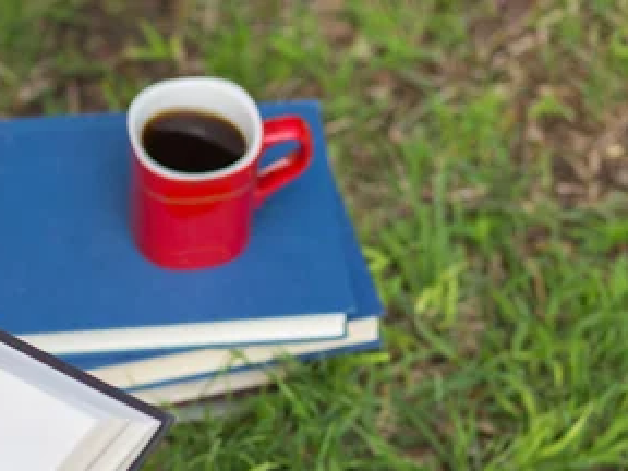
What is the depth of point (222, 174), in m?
1.62
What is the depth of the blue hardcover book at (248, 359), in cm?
165.2
